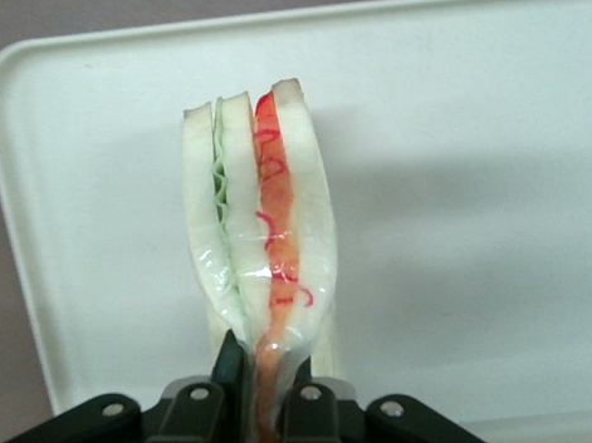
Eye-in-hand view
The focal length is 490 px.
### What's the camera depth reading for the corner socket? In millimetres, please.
No corner socket visible

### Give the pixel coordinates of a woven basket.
Woven basket not found

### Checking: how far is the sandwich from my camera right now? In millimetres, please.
142

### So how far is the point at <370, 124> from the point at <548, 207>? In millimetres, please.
110

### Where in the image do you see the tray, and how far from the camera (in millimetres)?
<503, 206>, 267mm

